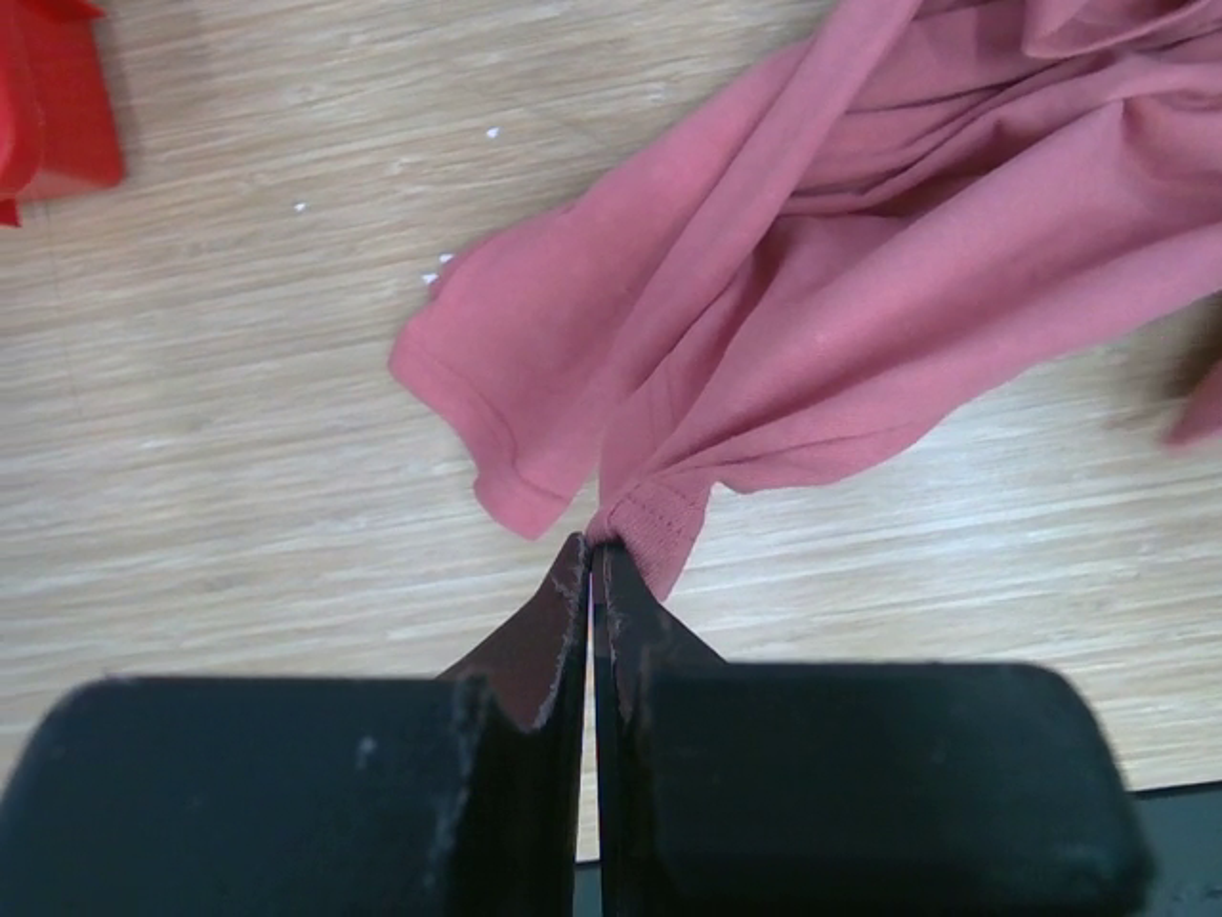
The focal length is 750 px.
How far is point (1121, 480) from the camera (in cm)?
29.8
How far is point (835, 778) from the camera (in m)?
0.03
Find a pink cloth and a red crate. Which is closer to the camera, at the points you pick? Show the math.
Pink cloth: at (944, 195), depth ≈ 28.6 cm
Red crate: at (58, 125), depth ≈ 25.3 cm
Depths: 25.3 < 28.6
Closer to the camera: red crate
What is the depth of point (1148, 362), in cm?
29.0
